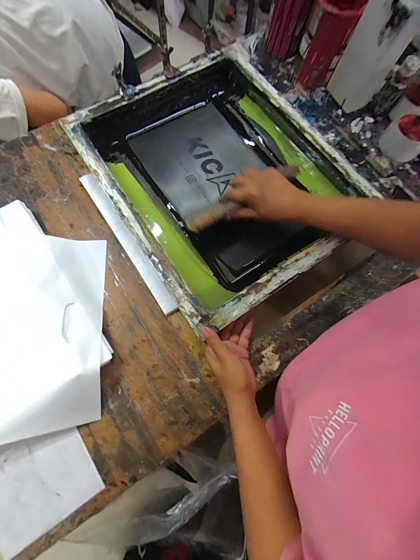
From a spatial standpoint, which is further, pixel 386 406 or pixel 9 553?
pixel 9 553

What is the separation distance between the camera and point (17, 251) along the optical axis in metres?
0.46

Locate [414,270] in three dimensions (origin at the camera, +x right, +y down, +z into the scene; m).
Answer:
(0.423, -0.020, 0.510)

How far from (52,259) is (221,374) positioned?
375mm

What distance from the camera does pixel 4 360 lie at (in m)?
0.39

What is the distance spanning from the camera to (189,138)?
1.887ft

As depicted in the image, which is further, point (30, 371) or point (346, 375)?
point (30, 371)

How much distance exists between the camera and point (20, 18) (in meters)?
0.55

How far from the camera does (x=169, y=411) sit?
429 millimetres

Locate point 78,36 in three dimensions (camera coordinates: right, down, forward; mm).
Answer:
(-324, -602, 609)

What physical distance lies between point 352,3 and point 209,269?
0.59 metres

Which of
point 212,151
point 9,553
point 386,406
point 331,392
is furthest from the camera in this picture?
point 212,151

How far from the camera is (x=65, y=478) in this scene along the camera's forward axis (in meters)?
0.39

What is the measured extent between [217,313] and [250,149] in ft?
1.33

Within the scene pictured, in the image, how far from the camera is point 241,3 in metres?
1.51

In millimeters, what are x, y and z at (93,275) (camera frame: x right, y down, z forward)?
(-228, -8, 482)

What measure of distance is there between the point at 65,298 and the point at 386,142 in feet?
2.54

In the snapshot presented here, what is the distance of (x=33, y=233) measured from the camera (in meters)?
0.47

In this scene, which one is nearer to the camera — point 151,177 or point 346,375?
point 346,375

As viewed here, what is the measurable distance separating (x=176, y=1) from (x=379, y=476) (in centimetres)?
266.1

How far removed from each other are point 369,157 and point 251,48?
44.3cm

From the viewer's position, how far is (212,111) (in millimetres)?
593

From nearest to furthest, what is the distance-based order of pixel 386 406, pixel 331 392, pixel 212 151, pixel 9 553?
pixel 386 406 < pixel 331 392 < pixel 9 553 < pixel 212 151
